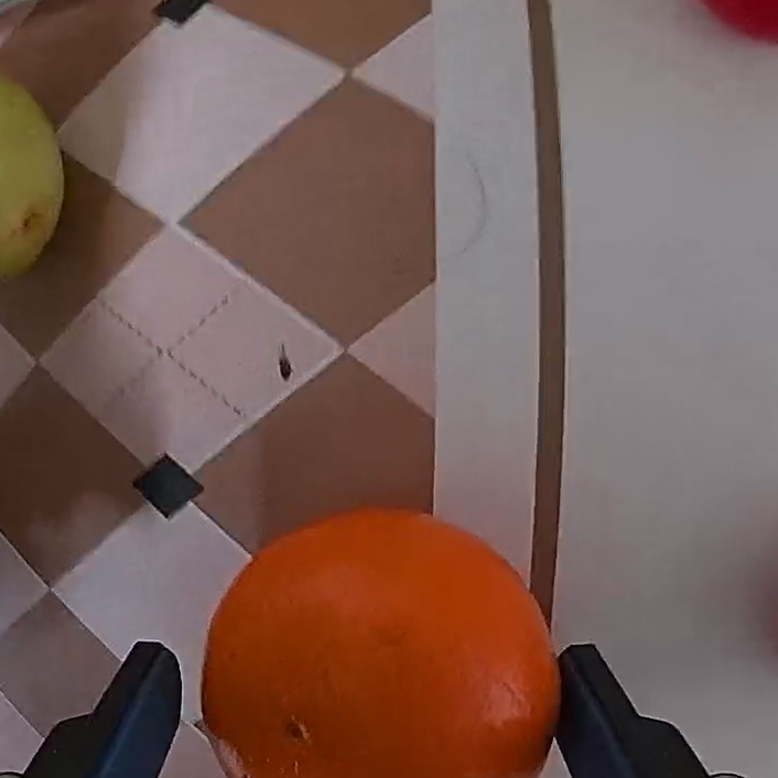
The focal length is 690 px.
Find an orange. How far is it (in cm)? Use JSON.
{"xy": [381, 687], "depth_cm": 8.8}
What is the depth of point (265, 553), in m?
0.11
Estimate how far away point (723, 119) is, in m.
0.10
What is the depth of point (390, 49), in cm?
12.2
